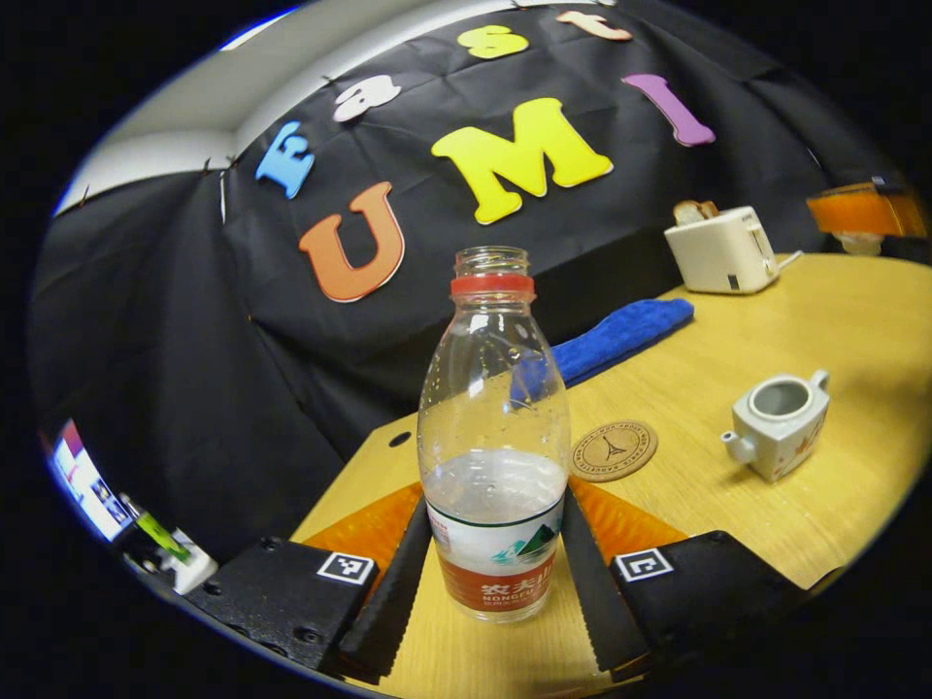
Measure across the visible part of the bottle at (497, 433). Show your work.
Physical span ≈ 5.3 cm
Opposite edges: (418, 438), (569, 430)
Span in pixels = sqrt((569 - 418)^2 + (438 - 430)^2) = 151 px
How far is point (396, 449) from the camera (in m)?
0.51
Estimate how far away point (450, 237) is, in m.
0.61
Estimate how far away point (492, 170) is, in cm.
56.3
